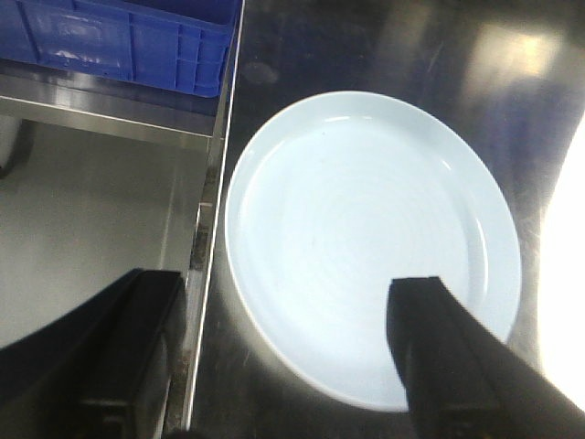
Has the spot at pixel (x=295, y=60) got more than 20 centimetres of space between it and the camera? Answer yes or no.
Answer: yes
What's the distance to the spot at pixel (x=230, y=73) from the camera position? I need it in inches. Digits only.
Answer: 12.4
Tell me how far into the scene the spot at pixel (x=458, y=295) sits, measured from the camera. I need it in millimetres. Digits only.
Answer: 277
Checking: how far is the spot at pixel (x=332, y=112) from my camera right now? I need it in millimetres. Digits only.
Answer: 293
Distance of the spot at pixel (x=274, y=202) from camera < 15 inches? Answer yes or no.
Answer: yes
